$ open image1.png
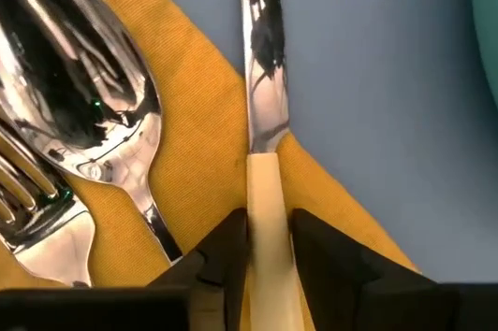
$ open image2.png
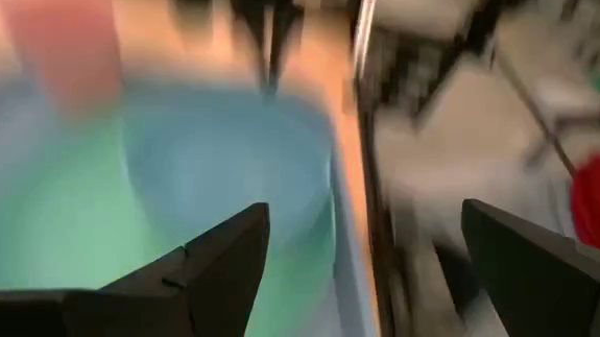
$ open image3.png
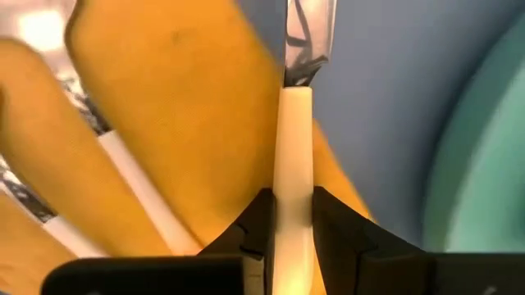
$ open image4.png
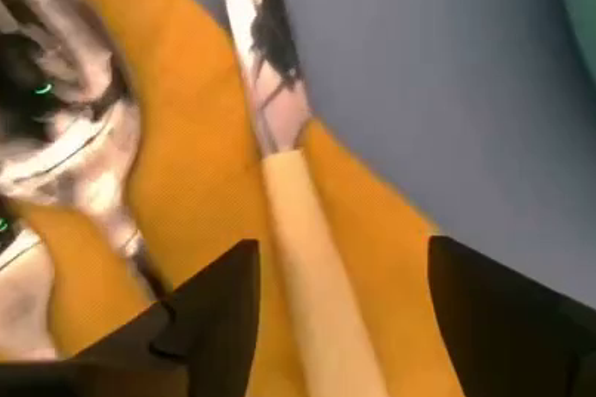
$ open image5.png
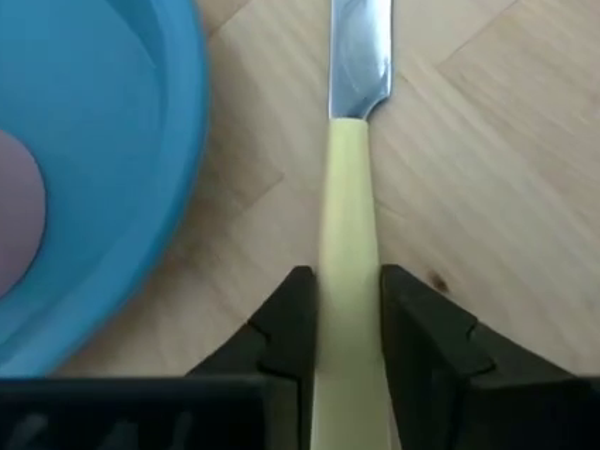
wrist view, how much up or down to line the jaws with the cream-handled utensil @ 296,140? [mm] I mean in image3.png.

27 mm up

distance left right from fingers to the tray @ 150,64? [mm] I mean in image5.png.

51 mm to the left

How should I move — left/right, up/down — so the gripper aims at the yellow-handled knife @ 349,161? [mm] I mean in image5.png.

1 mm to the right, 30 mm up

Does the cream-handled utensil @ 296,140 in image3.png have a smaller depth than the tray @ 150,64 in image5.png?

yes

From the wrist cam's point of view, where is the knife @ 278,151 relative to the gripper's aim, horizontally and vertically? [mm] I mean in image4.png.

14 mm to the left, 21 mm up

